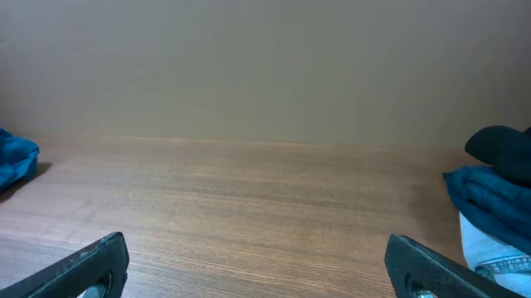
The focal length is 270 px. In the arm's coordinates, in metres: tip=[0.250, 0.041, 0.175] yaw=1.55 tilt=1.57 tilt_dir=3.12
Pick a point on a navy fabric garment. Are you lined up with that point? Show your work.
Navy fabric garment: pixel (491, 199)
Going straight down, the gripper lands: below the image
Error right in the image ≈ 0.242 m
Error up in the image ≈ 0.168 m
Image right, in the arm's axes = (cos(yaw), sin(yaw)) = (cos(1.55), sin(1.55)) = (0.021, 1.000)
Image up, in the arm's axes = (-sin(yaw), cos(yaw)) = (-1.000, 0.021)
Move = error right × image right + error up × image up = 0.242 × (0.021, 1.000) + 0.168 × (-1.000, 0.021) = (-0.163, 0.246) m
Goal = tip + move = (0.250, 0.041) + (-0.163, 0.246) = (0.087, 0.287) m
Distance to move = √((-0.163)² + 0.246²) = 0.295 m
Lined up (within 0.02 m)? 0.295 ≥ 0.02, so no
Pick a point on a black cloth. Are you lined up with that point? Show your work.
Black cloth: pixel (499, 145)
Going straight down, the gripper lands: below the image
Error right in the image ≈ 0.289 m
Error up in the image ≈ 0.232 m
Image right, in the arm's axes = (cos(yaw), sin(yaw)) = (cos(1.55), sin(1.55)) = (0.021, 1.000)
Image up, in the arm's axes = (-sin(yaw), cos(yaw)) = (-1.000, 0.021)
Move = error right × image right + error up × image up = 0.289 × (0.021, 1.000) + 0.232 × (-1.000, 0.021) = (-0.226, 0.294) m
Goal = tip + move = (0.250, 0.041) + (-0.226, 0.294) = (0.024, 0.335) m
Distance to move = √((-0.226)² + 0.294²) = 0.371 m
Lined up (within 0.02 m)? 0.371 ≥ 0.02, so no
